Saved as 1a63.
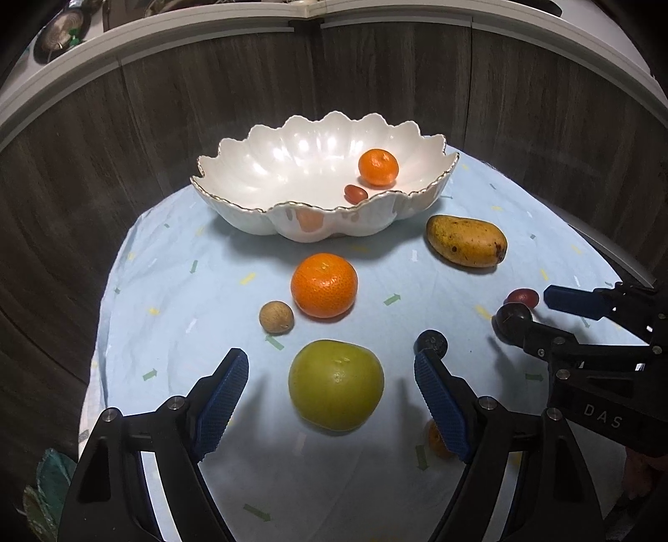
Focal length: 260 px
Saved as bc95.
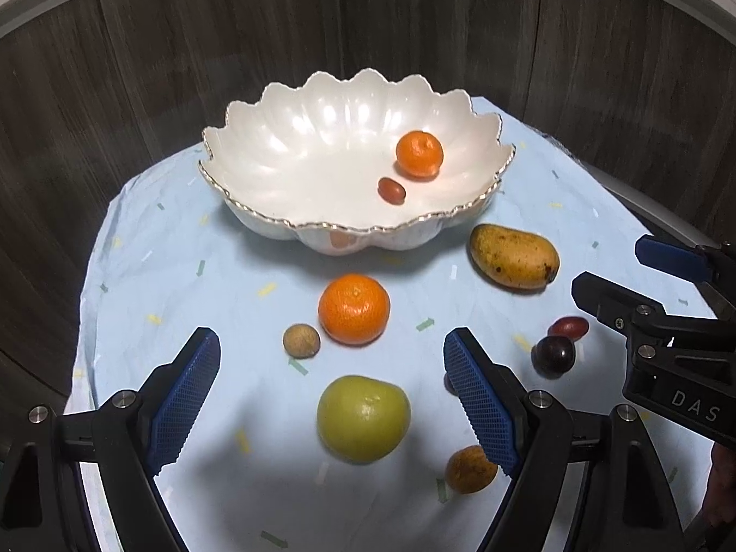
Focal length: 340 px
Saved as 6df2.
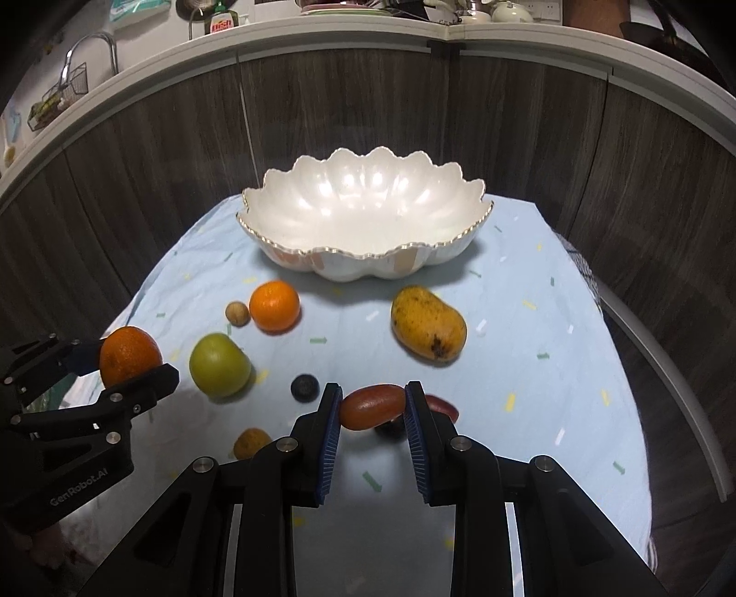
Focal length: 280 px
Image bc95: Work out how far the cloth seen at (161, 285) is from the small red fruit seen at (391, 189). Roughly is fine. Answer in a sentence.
It comes to 21 cm.
